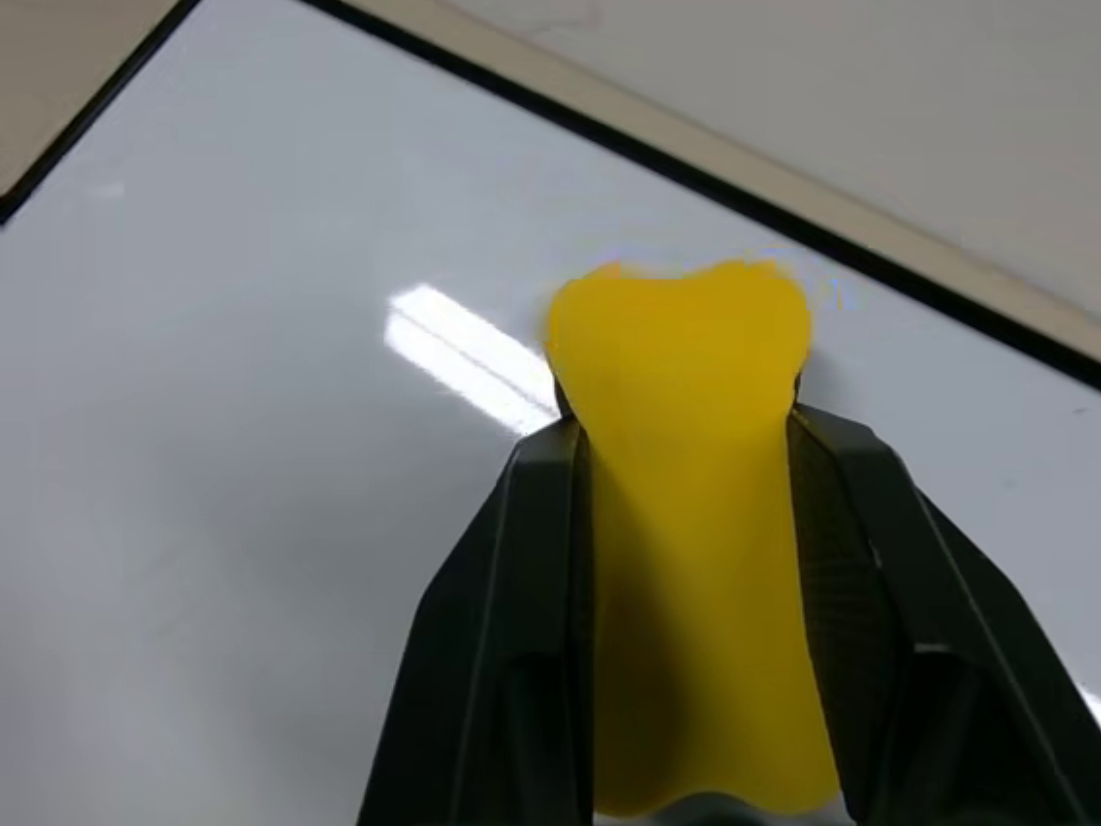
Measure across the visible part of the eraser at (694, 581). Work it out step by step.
True size: about 6.3 cm
Edges: (674, 277), (708, 792)
Size in the image = sqrt((708 - 674)^2 + (792 - 277)^2) = 516 px
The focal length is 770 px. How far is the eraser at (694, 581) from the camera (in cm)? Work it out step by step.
Distance = focal length * true size / size in the image = 770 * 6.3 / 516 = 9.4 cm
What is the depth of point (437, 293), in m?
0.135
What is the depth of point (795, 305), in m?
0.102
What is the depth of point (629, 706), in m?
0.088
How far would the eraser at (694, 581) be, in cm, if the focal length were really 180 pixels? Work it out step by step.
Distance = focal length * true size / size in the image = 180 * 6.3 / 516 = 2.2 cm
